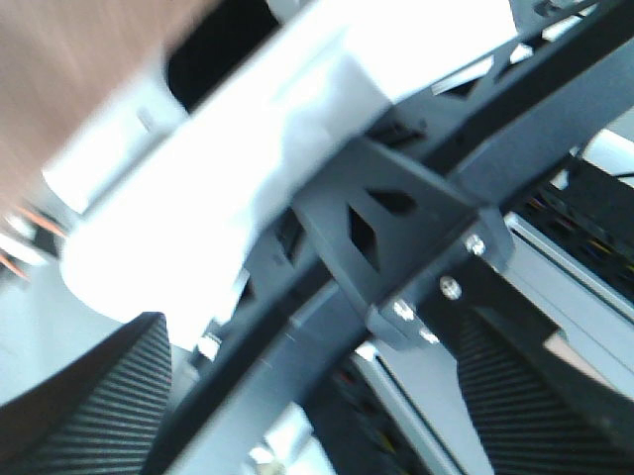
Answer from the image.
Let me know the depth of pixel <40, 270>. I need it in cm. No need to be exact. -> Its depth is about 94 centimeters.
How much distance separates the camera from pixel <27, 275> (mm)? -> Roughly 931 millimeters from the viewpoint.
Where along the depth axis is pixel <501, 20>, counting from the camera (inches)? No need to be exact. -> Maybe 16 inches.
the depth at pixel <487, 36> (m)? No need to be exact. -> 0.41 meters, roughly.
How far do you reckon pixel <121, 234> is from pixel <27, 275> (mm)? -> Roughly 599 millimeters in a straight line.
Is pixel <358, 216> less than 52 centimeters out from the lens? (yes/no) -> yes
